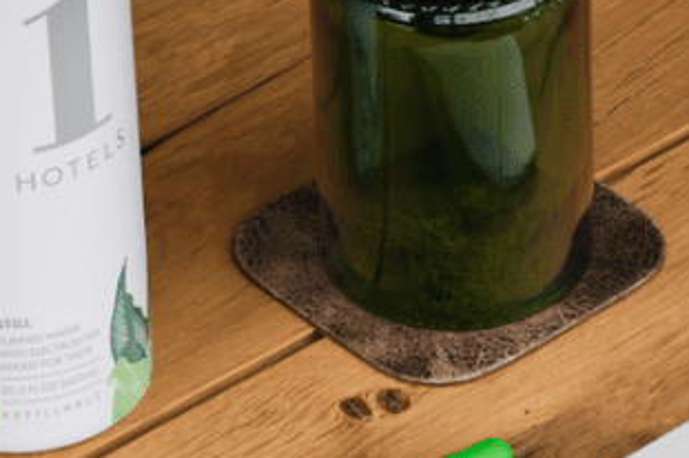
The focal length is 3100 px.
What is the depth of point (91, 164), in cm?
74.0
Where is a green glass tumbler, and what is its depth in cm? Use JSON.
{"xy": [453, 96], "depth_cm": 77.0}
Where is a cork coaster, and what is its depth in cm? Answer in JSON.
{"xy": [439, 350], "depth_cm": 82.2}
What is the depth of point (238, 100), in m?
0.89
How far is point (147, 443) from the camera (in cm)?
79.7
